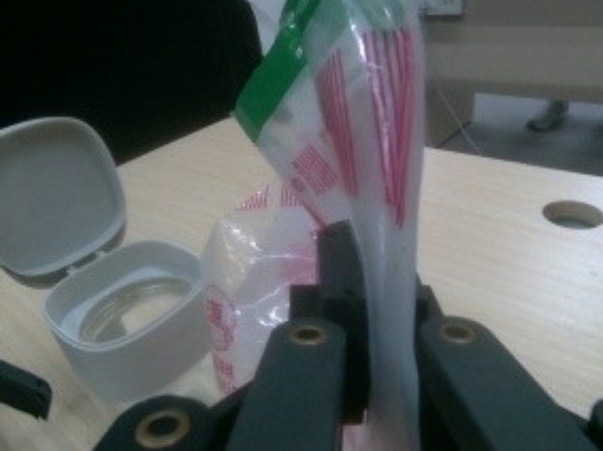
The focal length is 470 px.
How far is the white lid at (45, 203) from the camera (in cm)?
24.0
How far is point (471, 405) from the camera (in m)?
0.056
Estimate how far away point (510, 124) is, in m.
2.241
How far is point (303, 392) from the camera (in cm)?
5.8
